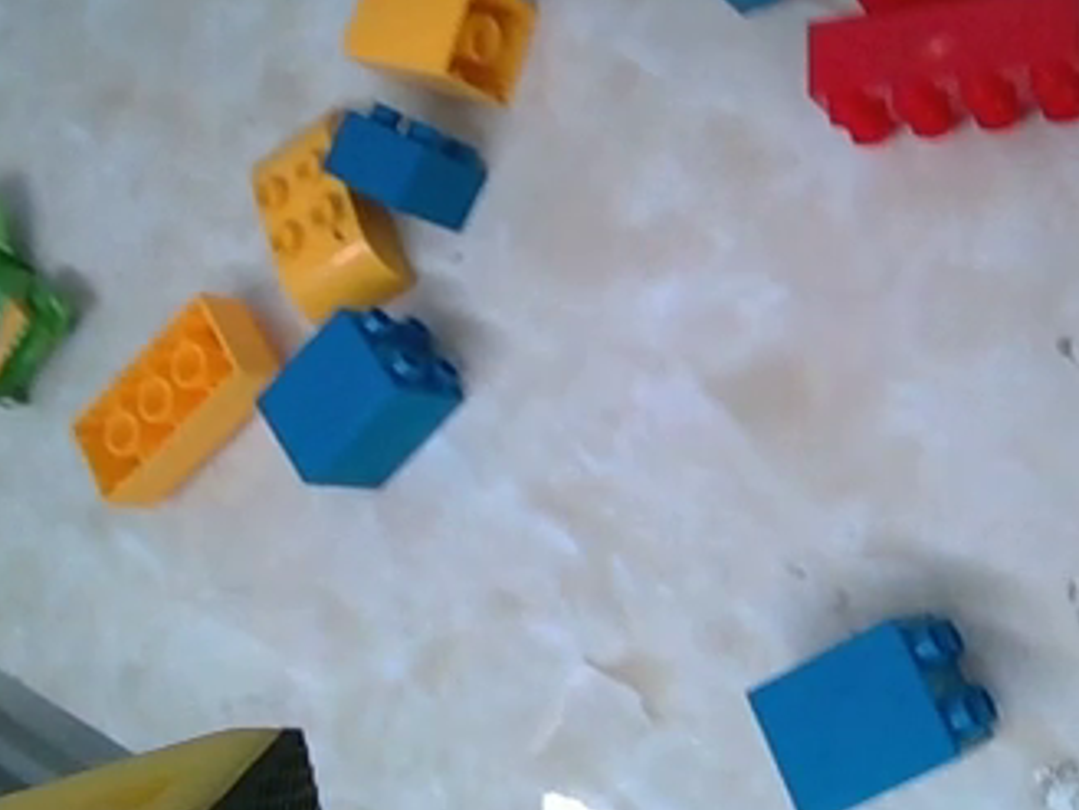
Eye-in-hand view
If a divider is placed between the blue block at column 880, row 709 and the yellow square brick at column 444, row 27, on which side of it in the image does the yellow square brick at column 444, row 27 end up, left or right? Left
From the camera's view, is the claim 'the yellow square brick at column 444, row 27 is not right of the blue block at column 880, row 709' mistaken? No
